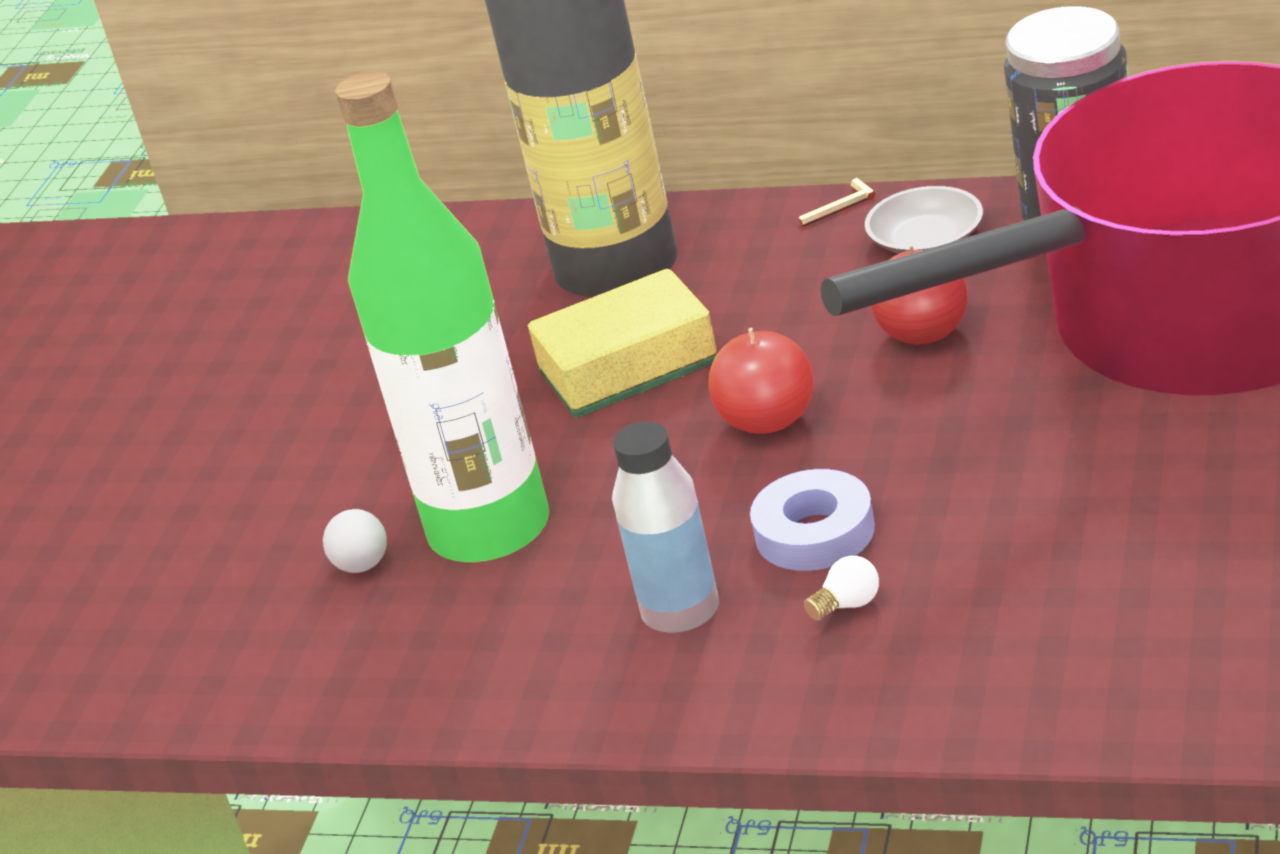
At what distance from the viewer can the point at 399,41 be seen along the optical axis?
210.4 cm

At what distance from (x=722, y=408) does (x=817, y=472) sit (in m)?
0.085

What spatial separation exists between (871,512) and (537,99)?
0.376 metres

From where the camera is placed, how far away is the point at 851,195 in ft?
5.656

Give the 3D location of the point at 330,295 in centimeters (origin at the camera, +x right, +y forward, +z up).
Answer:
(-21.9, 176.1, 9.3)

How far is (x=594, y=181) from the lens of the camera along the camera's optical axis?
1637 mm

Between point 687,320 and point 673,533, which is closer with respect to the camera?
point 673,533

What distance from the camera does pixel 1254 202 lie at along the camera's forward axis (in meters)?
1.603

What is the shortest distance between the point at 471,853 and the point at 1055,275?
127.3 centimetres

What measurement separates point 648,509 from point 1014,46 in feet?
1.435

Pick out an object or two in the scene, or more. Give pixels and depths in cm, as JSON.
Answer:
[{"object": "bulb", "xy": [844, 587], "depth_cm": 136.1}]

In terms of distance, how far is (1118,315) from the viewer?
146.7 centimetres

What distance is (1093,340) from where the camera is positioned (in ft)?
4.917

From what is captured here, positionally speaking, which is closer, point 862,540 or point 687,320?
point 862,540

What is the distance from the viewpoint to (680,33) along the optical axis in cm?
203.8

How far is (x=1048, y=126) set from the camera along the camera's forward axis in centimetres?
153.3

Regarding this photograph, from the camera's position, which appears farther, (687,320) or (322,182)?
(322,182)

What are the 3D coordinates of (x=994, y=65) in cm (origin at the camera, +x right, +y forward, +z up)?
(28.4, 199.1, 28.9)
